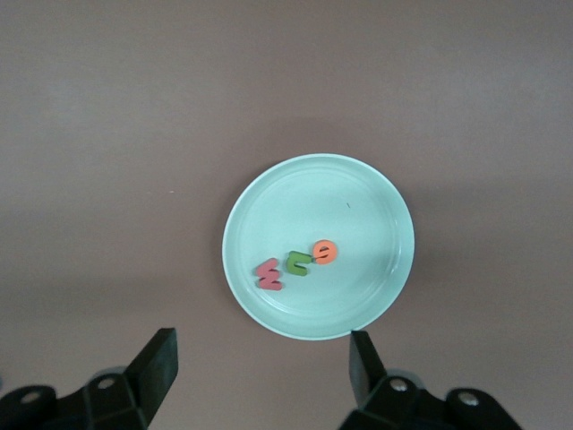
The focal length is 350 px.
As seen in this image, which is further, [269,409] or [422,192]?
[269,409]

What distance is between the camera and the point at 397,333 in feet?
1.336

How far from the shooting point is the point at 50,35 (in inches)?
12.61

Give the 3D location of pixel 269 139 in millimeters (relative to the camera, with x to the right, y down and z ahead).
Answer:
(-20, -78, 353)

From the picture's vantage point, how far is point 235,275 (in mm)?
357

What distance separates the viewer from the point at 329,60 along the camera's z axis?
34.3 cm

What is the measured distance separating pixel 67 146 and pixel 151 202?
0.317 feet

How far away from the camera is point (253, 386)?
0.406 m

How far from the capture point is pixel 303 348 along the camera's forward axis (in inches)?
15.79

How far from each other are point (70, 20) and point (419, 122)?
1.159ft

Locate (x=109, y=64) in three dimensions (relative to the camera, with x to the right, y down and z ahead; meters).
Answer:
(-0.171, -0.146, 0.328)

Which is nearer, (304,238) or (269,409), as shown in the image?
(304,238)

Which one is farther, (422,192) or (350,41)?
(422,192)

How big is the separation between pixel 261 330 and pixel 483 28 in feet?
1.302

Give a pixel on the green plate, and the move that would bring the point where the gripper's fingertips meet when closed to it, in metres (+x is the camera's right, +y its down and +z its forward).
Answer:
(376, 206), offset (0.104, -0.070, 0.204)

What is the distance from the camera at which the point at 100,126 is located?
1.110 ft

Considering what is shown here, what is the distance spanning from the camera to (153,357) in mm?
126

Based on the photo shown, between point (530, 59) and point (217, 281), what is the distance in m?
0.406
